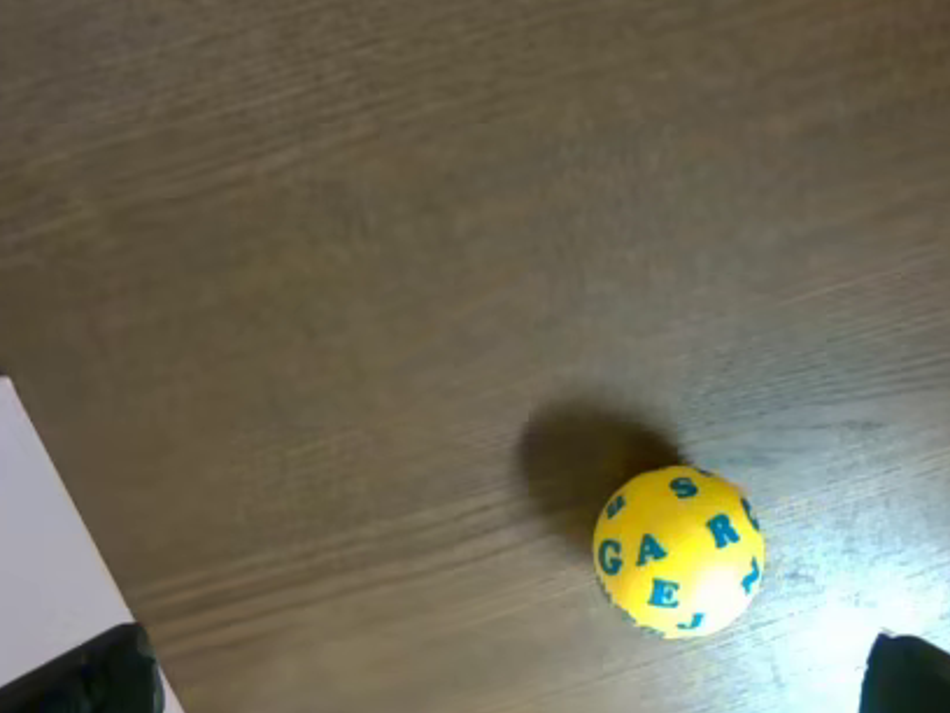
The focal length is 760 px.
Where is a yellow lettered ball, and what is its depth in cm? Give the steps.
Position in the image: (676, 546)
Edge pixels: (594, 552), (764, 552)
Apparent size = 764 - 594 = 170 px
Physical size: about 6.1 cm
Depth = focal length * physical size / apparent size = 760 * 6.1 / 170 = 27.3 cm
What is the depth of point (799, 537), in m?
0.34
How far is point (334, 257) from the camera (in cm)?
29.6
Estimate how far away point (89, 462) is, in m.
0.30
